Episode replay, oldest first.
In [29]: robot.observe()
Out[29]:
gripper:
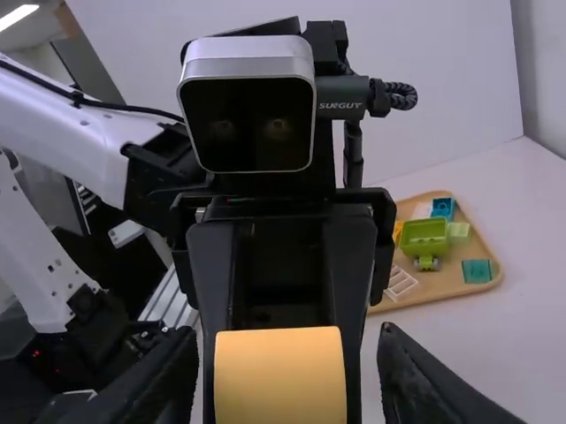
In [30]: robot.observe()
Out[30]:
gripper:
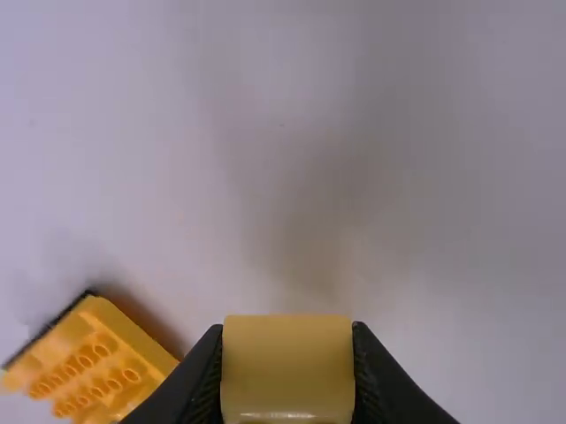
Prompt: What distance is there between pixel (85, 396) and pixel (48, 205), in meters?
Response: 0.087

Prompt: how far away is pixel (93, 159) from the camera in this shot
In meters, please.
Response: 0.124

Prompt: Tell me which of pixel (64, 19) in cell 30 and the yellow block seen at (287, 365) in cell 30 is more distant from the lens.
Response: pixel (64, 19) in cell 30

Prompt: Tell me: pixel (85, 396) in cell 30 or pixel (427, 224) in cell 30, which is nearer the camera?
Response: pixel (427, 224) in cell 30

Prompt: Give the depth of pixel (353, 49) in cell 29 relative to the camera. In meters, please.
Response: 0.673

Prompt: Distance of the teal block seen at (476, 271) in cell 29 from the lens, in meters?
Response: 0.451

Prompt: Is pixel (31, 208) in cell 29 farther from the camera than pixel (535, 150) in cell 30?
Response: Yes.

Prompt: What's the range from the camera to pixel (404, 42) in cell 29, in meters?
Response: 0.658

